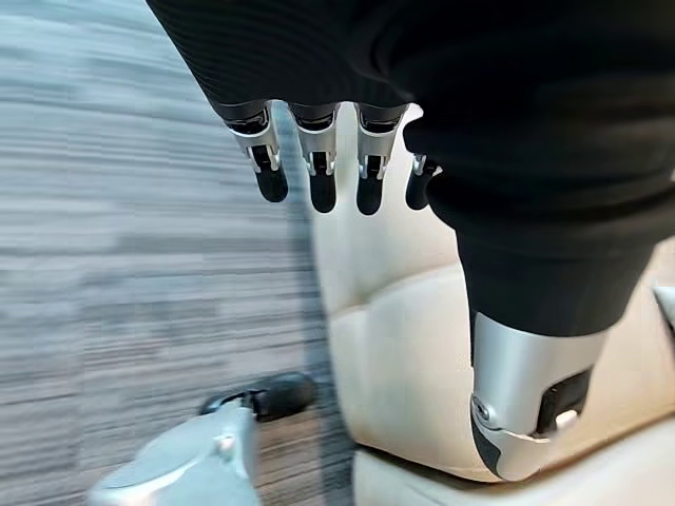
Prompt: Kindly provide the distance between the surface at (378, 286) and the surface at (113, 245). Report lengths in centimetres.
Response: 46.0cm.

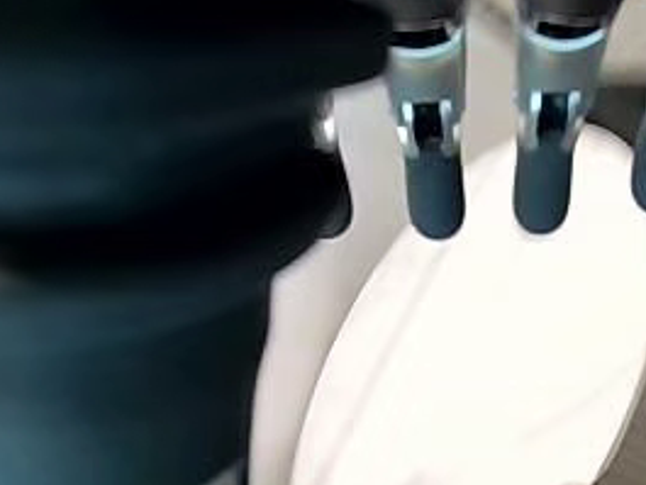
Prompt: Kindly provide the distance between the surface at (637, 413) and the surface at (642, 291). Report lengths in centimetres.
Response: 10.3cm.

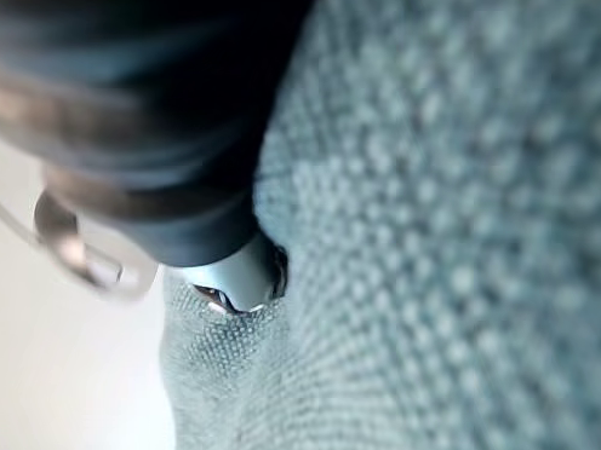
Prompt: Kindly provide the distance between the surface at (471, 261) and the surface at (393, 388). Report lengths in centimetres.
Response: 2.7cm.

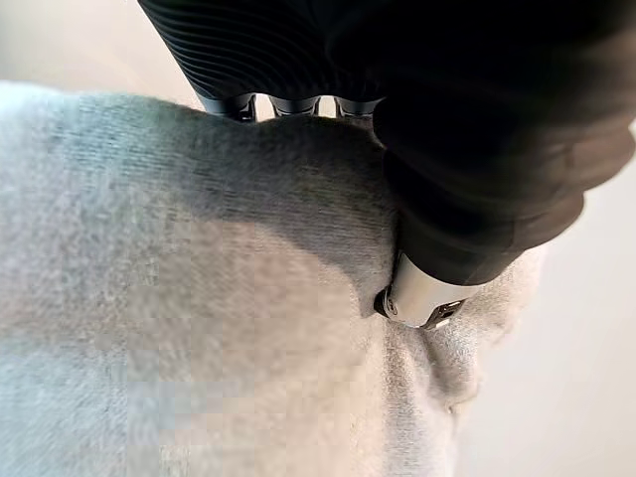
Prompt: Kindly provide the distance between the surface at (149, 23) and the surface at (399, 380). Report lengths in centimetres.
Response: 46.0cm.

